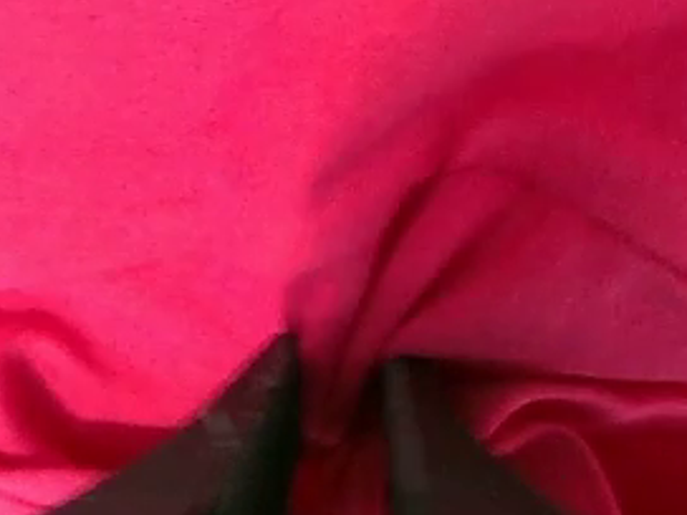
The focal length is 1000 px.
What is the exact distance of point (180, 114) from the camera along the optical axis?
0.454 feet

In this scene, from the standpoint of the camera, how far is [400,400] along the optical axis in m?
0.118

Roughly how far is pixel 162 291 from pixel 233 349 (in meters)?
0.014

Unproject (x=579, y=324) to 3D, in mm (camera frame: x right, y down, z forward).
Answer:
(32, 9, 133)

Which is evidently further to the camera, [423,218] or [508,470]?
[423,218]

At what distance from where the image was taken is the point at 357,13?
123mm

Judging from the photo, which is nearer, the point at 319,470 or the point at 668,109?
the point at 668,109

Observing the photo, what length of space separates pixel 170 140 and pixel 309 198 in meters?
0.022

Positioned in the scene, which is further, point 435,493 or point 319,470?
point 319,470

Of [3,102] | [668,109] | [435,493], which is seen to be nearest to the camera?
[435,493]

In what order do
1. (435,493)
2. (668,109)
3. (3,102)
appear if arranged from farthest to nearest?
(3,102) > (668,109) > (435,493)

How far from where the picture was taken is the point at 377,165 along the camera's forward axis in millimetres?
131

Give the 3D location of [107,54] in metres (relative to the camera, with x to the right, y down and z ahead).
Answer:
(-0.032, -0.028, 0.136)

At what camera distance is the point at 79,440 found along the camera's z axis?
0.571ft

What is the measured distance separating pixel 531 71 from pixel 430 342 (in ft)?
0.131

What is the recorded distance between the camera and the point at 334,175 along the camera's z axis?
0.134m

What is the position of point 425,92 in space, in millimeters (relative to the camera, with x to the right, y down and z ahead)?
(10, -21, 124)

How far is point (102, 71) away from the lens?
0.451 ft

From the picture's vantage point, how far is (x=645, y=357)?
13.4cm

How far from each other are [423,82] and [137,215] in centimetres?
5.0

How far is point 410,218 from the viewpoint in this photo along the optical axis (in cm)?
13.5

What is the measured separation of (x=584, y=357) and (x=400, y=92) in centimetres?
4.4

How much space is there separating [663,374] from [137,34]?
0.280 ft
